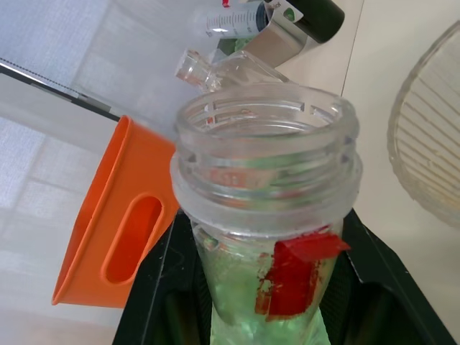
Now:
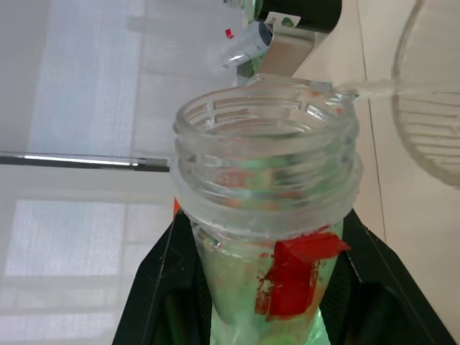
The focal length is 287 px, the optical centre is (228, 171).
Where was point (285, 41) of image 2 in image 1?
[279, 33]
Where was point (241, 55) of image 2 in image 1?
[229, 30]
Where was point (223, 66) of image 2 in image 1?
[206, 33]
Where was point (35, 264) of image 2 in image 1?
out of view
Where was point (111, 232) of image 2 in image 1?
[18, 159]
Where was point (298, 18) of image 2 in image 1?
[301, 15]
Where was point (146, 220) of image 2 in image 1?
[65, 160]
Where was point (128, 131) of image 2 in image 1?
[78, 58]
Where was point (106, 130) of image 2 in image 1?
[52, 46]
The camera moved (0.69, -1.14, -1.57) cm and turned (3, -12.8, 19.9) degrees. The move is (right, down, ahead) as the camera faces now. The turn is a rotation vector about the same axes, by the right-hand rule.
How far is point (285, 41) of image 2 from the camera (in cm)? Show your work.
Same point in image 1: (279, 33)
Lens distortion: small
Without the rotation = (279, 33) rotated by (-3, 12.8, -19.9) degrees = (295, 25)
Parallax in y = 25 - 41 = -16 px
Pixels from centre = 25 - 171 = -146 px
Depth = (focal length * move down - pixels from centre * move ahead) / parallax = (287 * (-1.14) - (-146) * (-1.57)) / (-16) = (-327.18 - 229.22) / (-16) = -556.4 / (-16) = 34.8 cm
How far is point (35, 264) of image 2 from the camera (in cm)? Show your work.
Same point in image 1: out of view, so can't triangulate
Depth: about 57.0 cm
